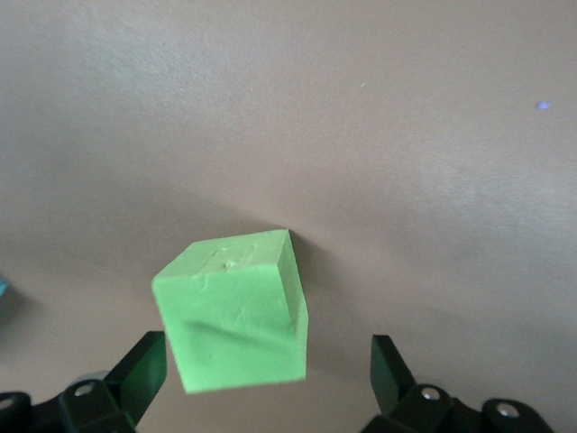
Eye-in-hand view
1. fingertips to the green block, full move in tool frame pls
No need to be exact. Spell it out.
Seventeen millimetres to the left, twenty-eight millimetres up and five millimetres back.
